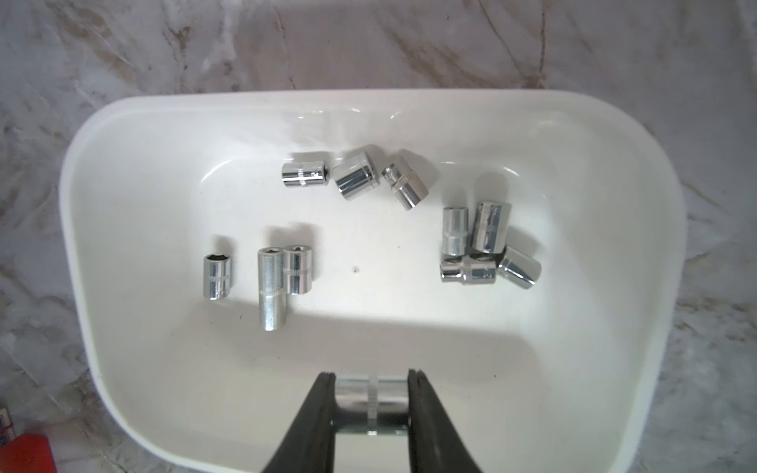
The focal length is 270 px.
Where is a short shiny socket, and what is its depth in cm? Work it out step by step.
Location: (408, 189)
Edges: (390, 163), (419, 202)
Apparent span = √((419 - 390)² + (202 - 163)²) = 49 px
Physical span ≈ 2.6 cm
Distance from the camera = focal length × physical span / apparent span = 270 × 2.6 / 49 = 14.3 cm
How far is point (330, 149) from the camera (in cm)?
15.7
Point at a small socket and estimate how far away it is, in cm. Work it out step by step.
Location: (298, 253)
Edges: (283, 270), (312, 270)
Apparent span = 312 - 283 = 29 px
Physical span ≈ 1.7 cm
Distance from the camera = focal length × physical span / apparent span = 270 × 1.7 / 29 = 15.8 cm
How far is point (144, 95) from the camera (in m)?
0.175
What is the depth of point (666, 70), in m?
0.132
